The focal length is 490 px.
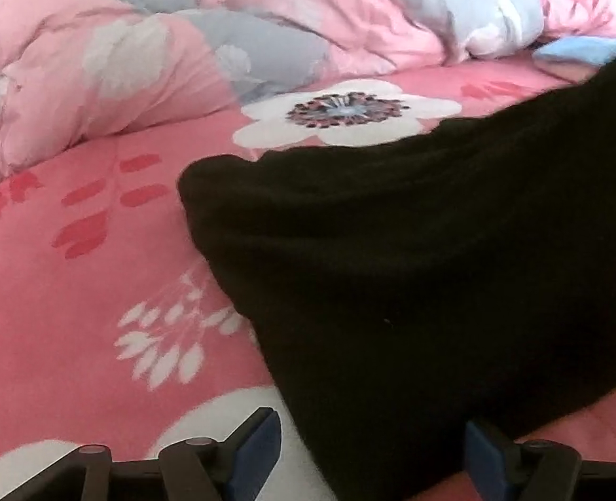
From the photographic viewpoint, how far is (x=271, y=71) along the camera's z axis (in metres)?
0.569

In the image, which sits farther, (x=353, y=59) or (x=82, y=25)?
(x=353, y=59)

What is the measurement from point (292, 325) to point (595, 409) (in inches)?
5.19

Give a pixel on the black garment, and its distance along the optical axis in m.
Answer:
(434, 294), 0.202 m

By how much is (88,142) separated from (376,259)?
0.456 metres

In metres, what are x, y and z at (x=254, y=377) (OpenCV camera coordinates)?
(-0.023, 0.052, 0.198)

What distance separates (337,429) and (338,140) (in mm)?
326

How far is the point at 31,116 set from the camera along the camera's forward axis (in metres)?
0.471

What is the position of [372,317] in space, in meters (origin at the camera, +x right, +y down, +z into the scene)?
(0.026, 0.027, 0.198)

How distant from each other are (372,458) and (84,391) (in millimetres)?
136

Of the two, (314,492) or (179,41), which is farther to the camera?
(179,41)

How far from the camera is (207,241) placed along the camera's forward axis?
0.289 metres

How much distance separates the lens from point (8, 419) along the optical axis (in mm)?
193

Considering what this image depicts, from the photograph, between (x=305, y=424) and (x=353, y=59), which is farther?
(x=353, y=59)

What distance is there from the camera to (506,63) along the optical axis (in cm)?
69.3

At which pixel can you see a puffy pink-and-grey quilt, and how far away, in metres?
[160, 45], 0.489 metres

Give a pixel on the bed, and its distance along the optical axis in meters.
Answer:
(42,281), 0.302 meters

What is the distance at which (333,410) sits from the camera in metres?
0.167

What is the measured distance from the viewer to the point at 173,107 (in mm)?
540

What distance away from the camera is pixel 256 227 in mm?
284
